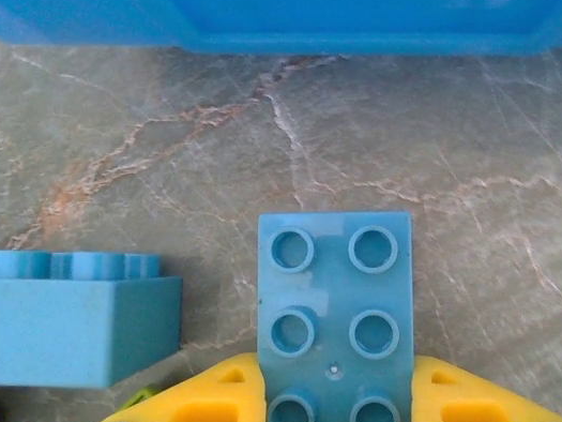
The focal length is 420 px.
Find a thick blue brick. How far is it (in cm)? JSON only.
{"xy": [81, 314], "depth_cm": 7.5}
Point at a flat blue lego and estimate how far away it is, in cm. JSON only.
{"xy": [335, 310], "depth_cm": 8.4}
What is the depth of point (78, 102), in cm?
11.2
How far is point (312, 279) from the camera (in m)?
0.085
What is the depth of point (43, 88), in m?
0.113
